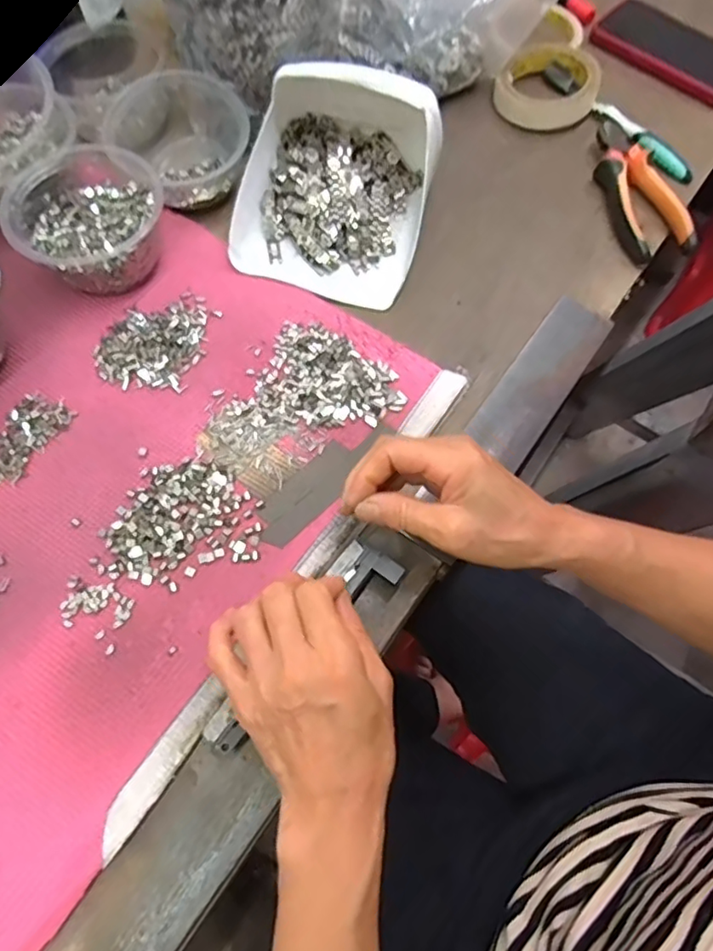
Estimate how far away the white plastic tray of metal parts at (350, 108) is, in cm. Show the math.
Edges: (374, 68), (307, 291)
Actual size parallel to the image plane ≈ 19.3 cm
Size in pixels = √((374 - 307)² + (291 - 68)²) = 233 px
Focal length ≈ 570 px
Depth = focal length × actual size / size in pixels = 570 × 19.3 / 233 = 47.2 cm
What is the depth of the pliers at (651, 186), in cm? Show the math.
Edges: (602, 123), (690, 255)
Actual size parallel to the image plane ≈ 14.3 cm
Size in pixels = √((690 - 602)² + (255 - 123)²) = 159 px
Depth = focal length × actual size / size in pixels = 570 × 14.3 / 159 = 51.3 cm
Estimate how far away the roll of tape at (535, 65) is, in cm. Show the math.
Edges: (492, 88), (600, 87)
Actual size parallel to the image plane ≈ 10.6 cm
Size in pixels = √((600 - 492)² + (88 - 87)²) = 108 px
Depth = focal length × actual size / size in pixels = 570 × 10.6 / 108 = 55.9 cm
